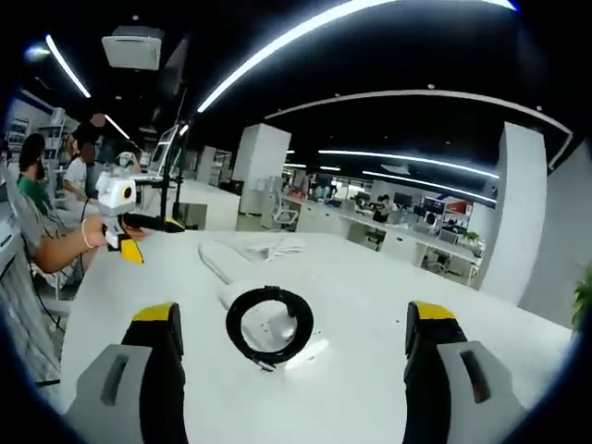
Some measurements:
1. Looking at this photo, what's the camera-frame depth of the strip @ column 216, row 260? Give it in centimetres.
Approximately 50.7 cm.
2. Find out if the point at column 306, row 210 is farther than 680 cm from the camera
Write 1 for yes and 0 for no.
0
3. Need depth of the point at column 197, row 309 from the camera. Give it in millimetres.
That's 293 mm.
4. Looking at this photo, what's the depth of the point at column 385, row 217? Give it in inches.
About 118.0 in from the camera.
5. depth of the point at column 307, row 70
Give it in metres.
Depth: 2.336 m.
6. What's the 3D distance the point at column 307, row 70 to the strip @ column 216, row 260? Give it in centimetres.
Straight line: 306.5 cm.
